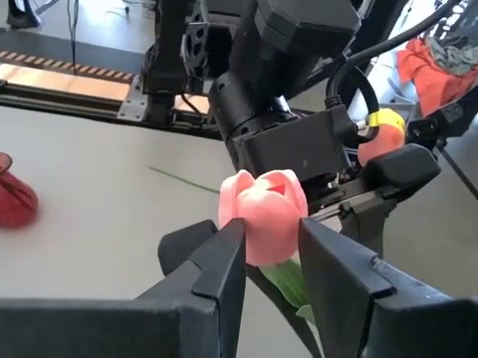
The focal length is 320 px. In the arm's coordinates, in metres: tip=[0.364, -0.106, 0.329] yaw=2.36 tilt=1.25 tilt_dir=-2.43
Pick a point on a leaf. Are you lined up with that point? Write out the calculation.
Leaf: at (301, 313)
Spot straight below the gripper: (270, 241)
Offset right in the image ≈ 0.045 m
Offset up in the image ≈ 0.027 m (as if seen from straight overhead; perspective puts the point's pixel below the landing spot)
Image right, in the arm's axes = (cos(yaw), sin(yaw)) = (cos(2.36), sin(2.36)) = (-0.710, 0.704)
Image up, in the arm's axes = (-sin(yaw), cos(yaw)) = (-0.704, -0.710)
Move = offset right · image right + offset up · image up = 0.045 · (-0.710, 0.704) + 0.027 · (-0.704, -0.710) = (-0.051, 0.013) m
Goal = tip + move = (0.364, -0.106) + (-0.051, 0.013) = (0.313, -0.093) m
Length of the move = √((-0.051)² + 0.013²) = 0.053 m
Lined up (within 0.02 m)? 0.053 ≥ 0.02, so no
